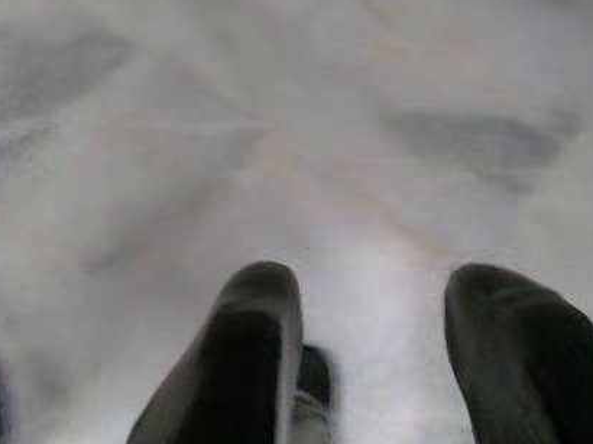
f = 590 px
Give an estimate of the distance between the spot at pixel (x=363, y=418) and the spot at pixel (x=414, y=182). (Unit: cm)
25.7

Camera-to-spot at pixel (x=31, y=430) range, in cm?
59.7

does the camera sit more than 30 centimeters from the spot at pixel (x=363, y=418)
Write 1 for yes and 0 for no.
1

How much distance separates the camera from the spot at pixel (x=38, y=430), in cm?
59.7

